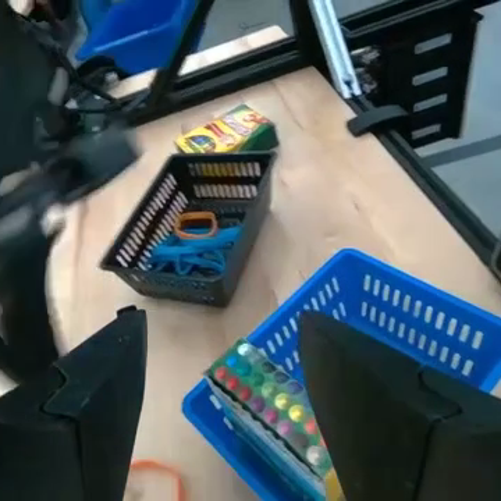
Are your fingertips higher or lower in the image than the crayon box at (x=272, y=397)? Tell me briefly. In the image, the fingertips appear higher than the crayon box at (x=272, y=397).
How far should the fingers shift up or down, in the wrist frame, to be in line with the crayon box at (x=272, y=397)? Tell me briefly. About 7.2 cm down.
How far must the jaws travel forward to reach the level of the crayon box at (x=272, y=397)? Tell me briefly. Around 6.9 cm forward.
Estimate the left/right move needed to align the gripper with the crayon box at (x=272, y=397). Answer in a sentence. My estimate is 2.8 cm right.
